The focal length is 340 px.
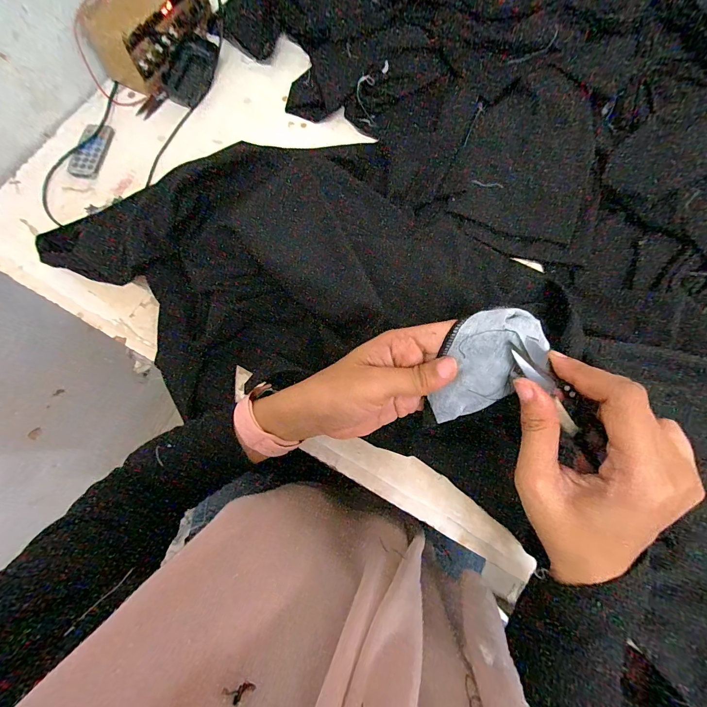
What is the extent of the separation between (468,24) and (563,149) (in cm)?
20.7

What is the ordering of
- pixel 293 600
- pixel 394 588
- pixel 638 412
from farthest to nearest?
pixel 394 588, pixel 293 600, pixel 638 412

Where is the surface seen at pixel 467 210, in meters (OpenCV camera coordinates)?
(0.146, -0.182, 0.433)

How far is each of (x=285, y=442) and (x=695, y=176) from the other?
53.3 cm

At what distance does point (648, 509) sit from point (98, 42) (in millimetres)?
730

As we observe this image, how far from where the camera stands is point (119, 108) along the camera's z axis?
1.565 ft

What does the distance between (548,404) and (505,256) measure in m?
0.300

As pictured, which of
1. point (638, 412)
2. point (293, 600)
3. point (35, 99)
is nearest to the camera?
point (638, 412)

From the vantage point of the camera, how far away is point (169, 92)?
47.9cm

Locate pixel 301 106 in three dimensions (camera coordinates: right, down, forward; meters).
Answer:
(-0.075, -0.354, 0.486)

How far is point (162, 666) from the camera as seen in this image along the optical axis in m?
0.130

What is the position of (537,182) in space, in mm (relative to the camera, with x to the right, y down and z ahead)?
(236, -220, 436)

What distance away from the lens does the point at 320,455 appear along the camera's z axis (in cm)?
38.0

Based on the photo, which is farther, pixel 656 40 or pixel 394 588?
pixel 656 40

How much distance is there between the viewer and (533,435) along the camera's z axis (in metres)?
0.194

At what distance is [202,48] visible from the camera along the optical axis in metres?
0.493

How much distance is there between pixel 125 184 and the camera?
45.6 cm

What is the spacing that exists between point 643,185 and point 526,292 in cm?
17.6

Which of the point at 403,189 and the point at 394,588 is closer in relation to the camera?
the point at 394,588

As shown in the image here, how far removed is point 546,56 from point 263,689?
68.7cm

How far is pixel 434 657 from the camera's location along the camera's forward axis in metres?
0.223

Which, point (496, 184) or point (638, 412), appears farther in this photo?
point (496, 184)

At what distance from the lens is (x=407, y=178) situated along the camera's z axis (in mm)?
429
